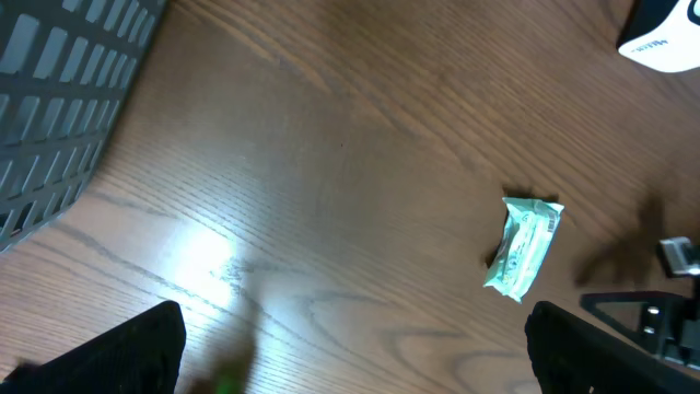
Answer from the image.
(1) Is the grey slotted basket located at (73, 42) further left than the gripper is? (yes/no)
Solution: Yes
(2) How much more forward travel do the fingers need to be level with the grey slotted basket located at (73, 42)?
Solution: 13.7 cm
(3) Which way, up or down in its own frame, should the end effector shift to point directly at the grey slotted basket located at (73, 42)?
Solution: Up
